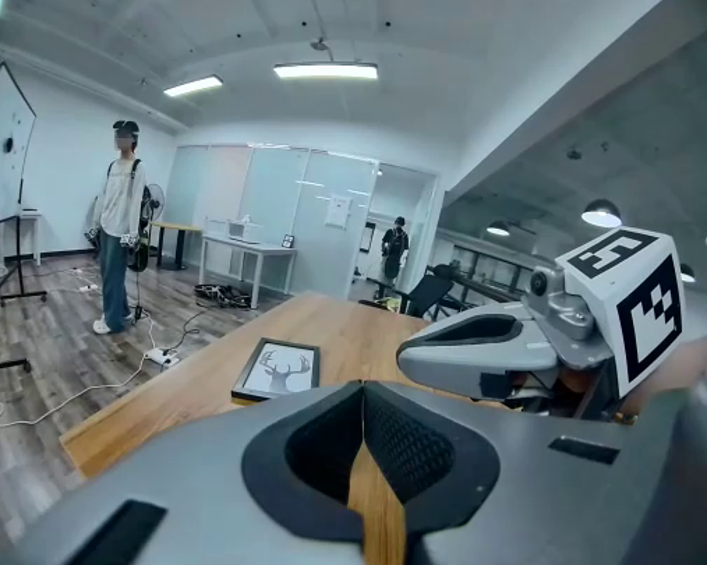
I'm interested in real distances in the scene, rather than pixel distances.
The spot at (179, 163) and the spot at (324, 102) are 3.4 metres apart.
Measured in 3D, the distance from the spot at (392, 182) to the spot at (504, 364) is 4.1 metres.
From the lens, the spot at (392, 182) is about 3.7 metres away.
The distance from the camera to the spot at (324, 102) is 2.9 metres.
In the real scene, the spot at (216, 176) and the spot at (480, 260) are separated by 5.9 metres, point to point.
The depth at the spot at (480, 260) is 4.5 metres.
Between the spot at (504, 364) and the spot at (216, 176), the more distant from the lens is the spot at (216, 176).
Along the camera's viewing axis, the spot at (179, 163) is 3.5 metres out.
